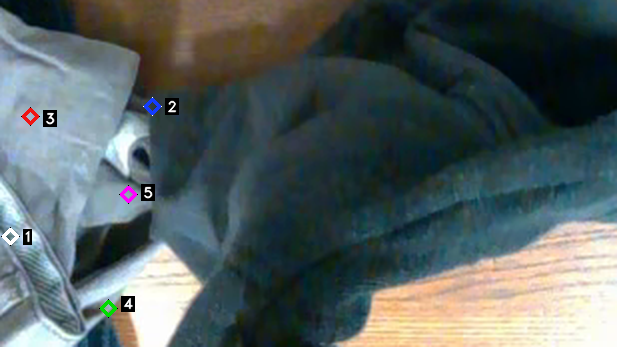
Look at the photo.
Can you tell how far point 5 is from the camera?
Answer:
27.2 centimeters.
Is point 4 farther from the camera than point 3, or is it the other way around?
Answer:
Point 4.
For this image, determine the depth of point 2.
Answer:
26.0 centimeters.
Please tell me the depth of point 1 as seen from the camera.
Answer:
25.3 centimeters.
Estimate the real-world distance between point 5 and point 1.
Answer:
4.9 centimeters.
